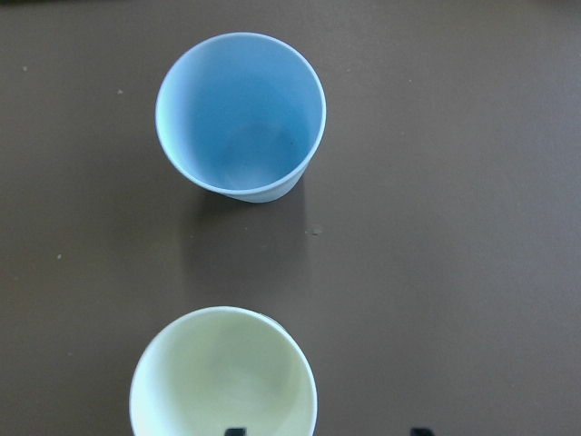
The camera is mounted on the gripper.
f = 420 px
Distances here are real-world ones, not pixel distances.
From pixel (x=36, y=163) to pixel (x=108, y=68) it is 0.079 m.
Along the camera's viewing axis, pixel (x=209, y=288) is 0.260 m out.
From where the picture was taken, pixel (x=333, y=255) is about 0.261 m away.
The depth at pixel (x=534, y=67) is 0.275 m.
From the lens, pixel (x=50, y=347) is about 0.257 m away.
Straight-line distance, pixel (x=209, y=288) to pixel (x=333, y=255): 0.080 m.
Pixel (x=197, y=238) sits 0.265 m from the camera.
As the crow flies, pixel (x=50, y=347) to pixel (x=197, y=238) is 0.111 m.
